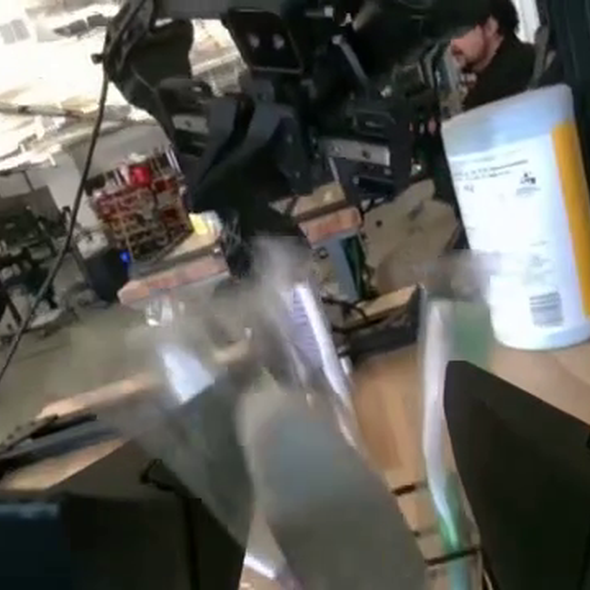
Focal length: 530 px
**Question:** Quick check: fingertips to the wipes canister located at 528,213, along the approach axis, how far (millimetres)? Tell me briefly.
**Answer:** About 335 millimetres along the axis.

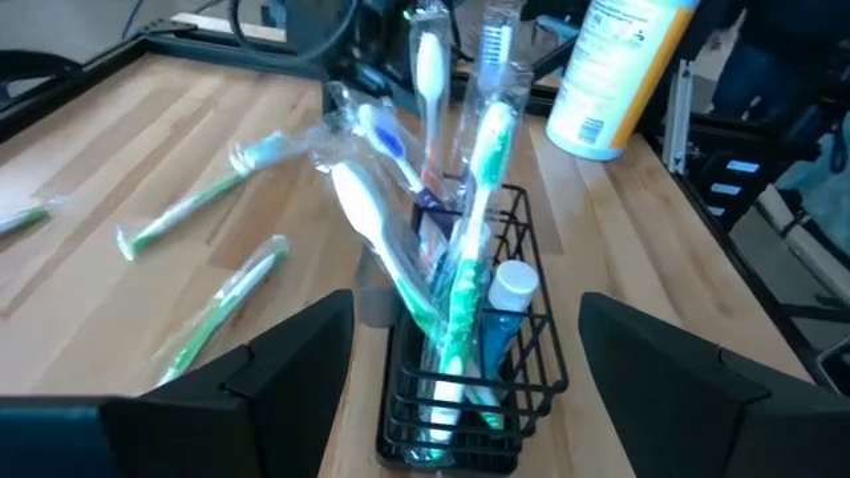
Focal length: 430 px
**Question:** Quick check: fingertips to the caddy located at 457,359, along the approach axis, how far (millimetres)? Tell me briefly.
**Answer:** About 76 millimetres along the axis.

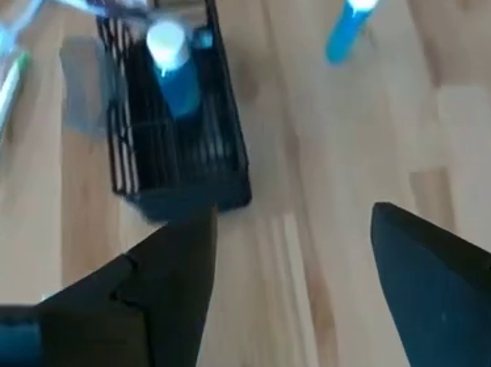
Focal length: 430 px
**Question:** Quick check: fingertips to the caddy located at 171,110, along the approach axis, how far (millimetres)? Tell me briefly.
**Answer:** About 219 millimetres along the axis.

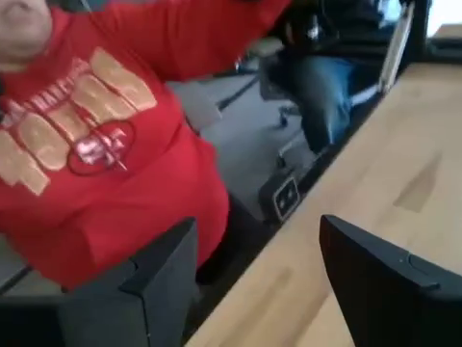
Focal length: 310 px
**Question:** Quick check: fingertips to the red sweatshirt located at 85,145, along the approach axis, how far (millimetres)? Tell me briefly.
**Answer:** About 319 millimetres along the axis.

